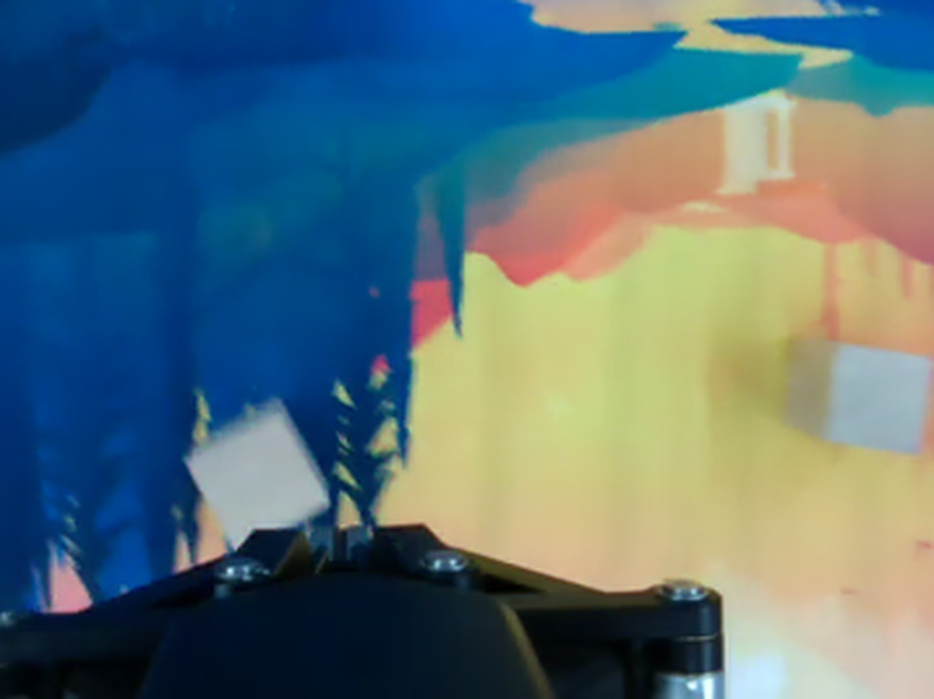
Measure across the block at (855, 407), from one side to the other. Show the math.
Actual size ≈ 2.9 cm
Edges: (850, 445), (865, 347)
Size in the image = √((865 - 850)² + (445 - 347)²) = 99 px
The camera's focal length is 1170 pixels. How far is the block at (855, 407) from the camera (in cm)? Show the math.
Depth = focal length × actual size / size in the image = 1170 × 2.9 / 99 = 34.3 cm
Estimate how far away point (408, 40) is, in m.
0.366
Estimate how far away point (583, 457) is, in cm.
37.1
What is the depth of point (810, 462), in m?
0.375
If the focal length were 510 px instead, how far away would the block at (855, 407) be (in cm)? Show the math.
Depth = focal length × actual size / size in the image = 510 × 2.9 / 99 = 14.9 cm
